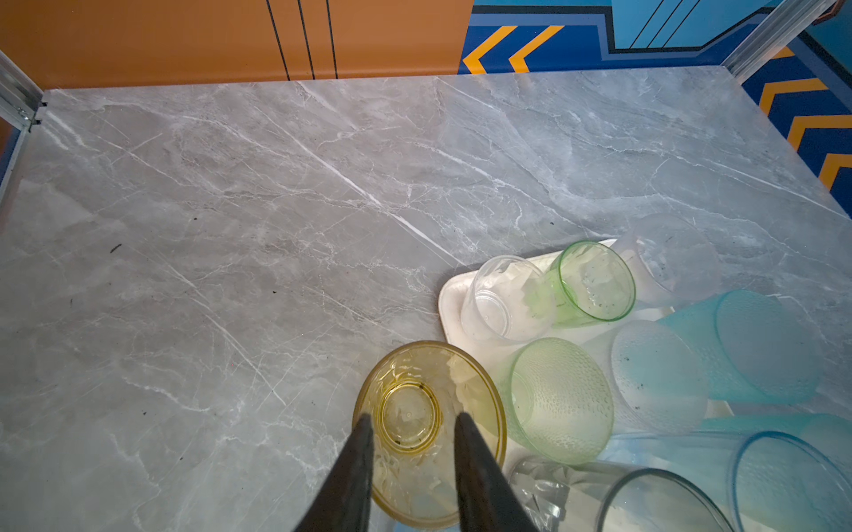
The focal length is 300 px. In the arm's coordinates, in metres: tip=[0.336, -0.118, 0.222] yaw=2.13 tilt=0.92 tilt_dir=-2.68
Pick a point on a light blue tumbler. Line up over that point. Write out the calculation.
Light blue tumbler: at (755, 348)
Spot straight below the gripper: (396, 426)
Gap right in the picture ≈ 0.271 m
Gap up in the picture ≈ 0.044 m
Picture right, in the arm's axes = (cos(yaw), sin(yaw)) = (cos(2.13), sin(2.13)) = (-0.531, 0.848)
Picture up, in the arm's axes = (-sin(yaw), cos(yaw)) = (-0.848, -0.531)
Move = gap right * picture right + gap up * picture up = 0.271 * (-0.531, 0.848) + 0.044 * (-0.848, -0.531) = (-0.181, 0.206) m
Goal = tip + move = (0.336, -0.118) + (-0.181, 0.206) = (0.155, 0.088) m
Length of the move = sqrt((-0.181)^2 + 0.206^2) = 0.274 m
Lined up before the move (within 0.02 m)? 0.274 >= 0.02, so no
